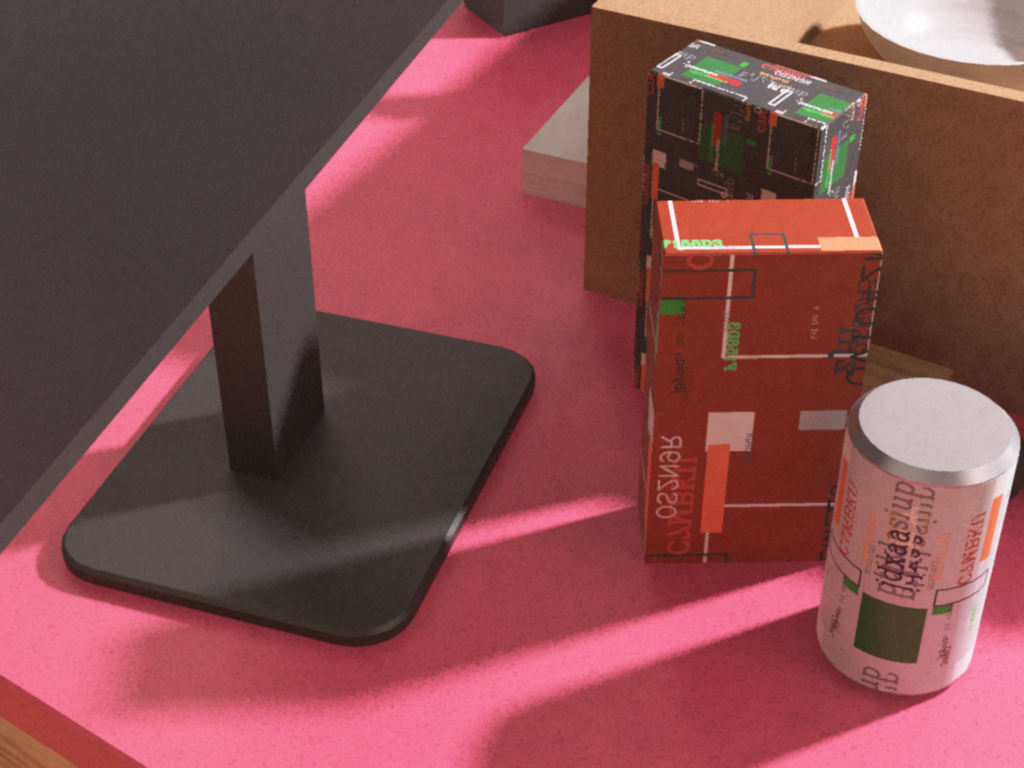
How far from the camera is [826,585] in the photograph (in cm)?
71.0

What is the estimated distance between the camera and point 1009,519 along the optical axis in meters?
0.798

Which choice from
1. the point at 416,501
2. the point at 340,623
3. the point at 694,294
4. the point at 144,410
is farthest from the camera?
the point at 144,410

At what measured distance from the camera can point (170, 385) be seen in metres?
0.882

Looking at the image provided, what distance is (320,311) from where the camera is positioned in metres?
0.917

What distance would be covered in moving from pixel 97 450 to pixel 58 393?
0.271 meters

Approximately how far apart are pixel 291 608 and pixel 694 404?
195mm

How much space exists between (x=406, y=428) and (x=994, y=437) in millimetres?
300

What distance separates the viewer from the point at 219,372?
77.6 cm

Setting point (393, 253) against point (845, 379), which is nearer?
point (845, 379)

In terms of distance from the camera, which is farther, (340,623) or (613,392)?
(613,392)

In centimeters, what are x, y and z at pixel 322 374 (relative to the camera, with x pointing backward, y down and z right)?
(-87.2, -0.5, -9.7)

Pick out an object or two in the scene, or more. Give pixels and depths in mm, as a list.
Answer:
- can (914,533): 653 mm
- box (751,374): 710 mm

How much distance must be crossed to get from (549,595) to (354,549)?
0.296ft

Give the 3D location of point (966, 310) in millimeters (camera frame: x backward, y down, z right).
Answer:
(-842, -36, 225)

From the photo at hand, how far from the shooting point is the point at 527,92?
1.138m

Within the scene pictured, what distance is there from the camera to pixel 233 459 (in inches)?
31.77

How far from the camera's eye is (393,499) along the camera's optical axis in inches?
31.31
